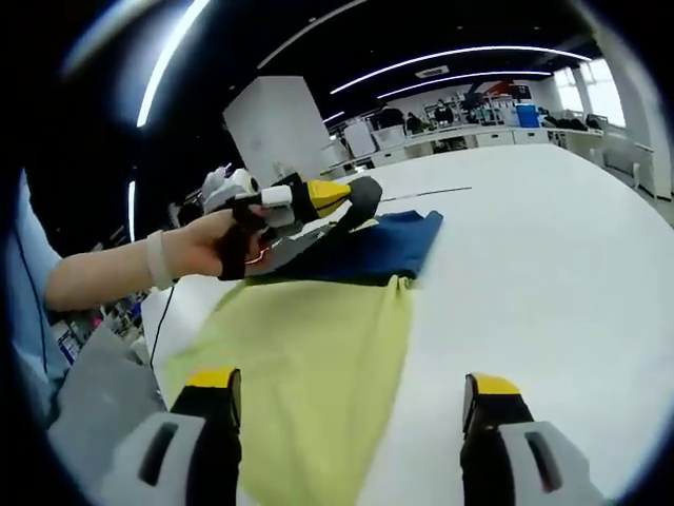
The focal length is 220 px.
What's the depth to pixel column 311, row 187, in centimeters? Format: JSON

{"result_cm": 21.4}

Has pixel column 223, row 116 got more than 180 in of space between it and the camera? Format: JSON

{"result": false}

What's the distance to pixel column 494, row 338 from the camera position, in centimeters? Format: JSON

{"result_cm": 13.1}

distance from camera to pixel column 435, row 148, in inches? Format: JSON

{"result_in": 149.1}

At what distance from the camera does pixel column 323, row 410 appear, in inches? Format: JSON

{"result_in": 5.4}

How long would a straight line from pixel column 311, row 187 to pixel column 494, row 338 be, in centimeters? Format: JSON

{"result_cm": 21.4}

